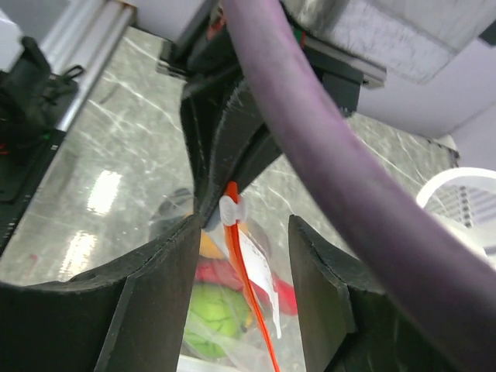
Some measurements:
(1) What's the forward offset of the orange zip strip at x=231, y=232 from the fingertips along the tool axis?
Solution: 0.7 centimeters
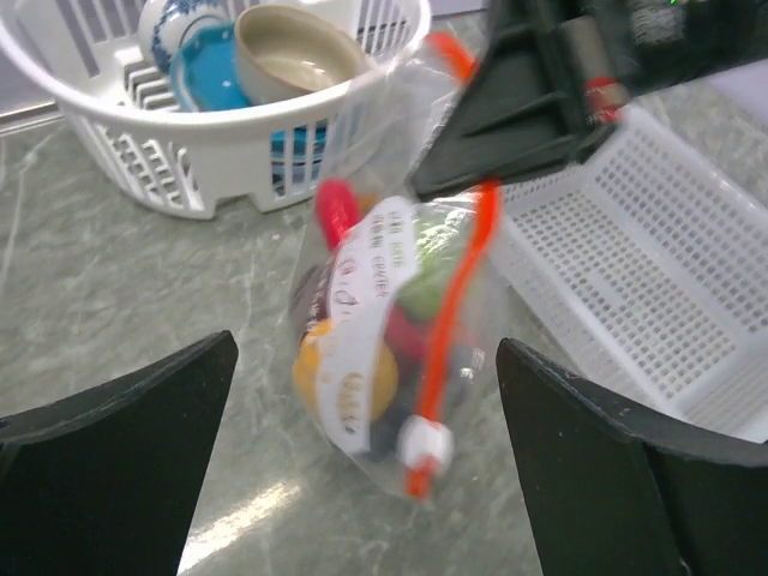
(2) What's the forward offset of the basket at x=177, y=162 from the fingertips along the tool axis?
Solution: 27.7 centimeters
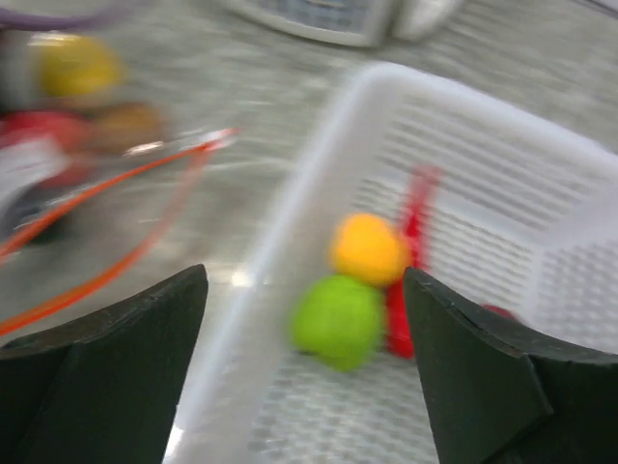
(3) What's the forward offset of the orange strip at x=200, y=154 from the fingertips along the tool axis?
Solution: 21.2 centimeters
